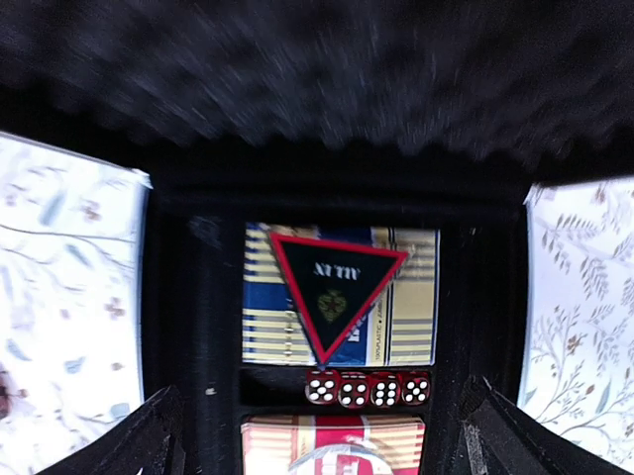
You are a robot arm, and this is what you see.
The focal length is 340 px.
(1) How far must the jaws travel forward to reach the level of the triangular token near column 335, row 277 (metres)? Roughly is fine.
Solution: 0.06 metres
